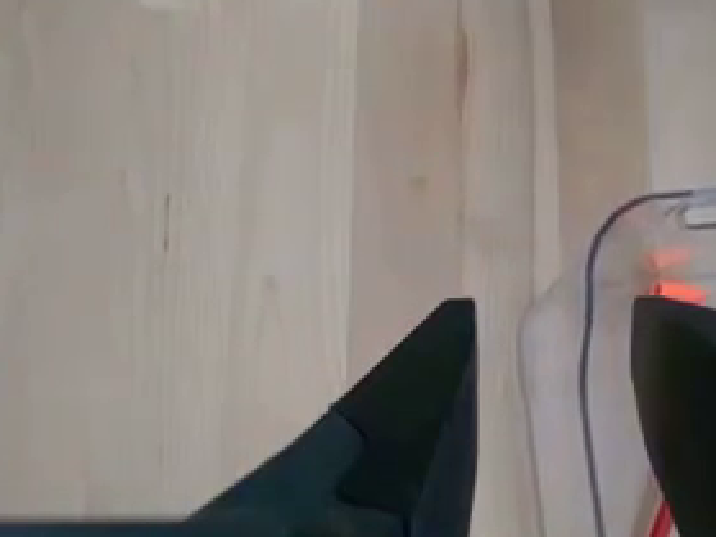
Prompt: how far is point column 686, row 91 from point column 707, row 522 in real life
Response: Roughly 357 mm.

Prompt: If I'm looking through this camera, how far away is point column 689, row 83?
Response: Roughly 397 mm.

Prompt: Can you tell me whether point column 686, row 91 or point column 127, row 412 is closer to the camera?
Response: Point column 127, row 412.

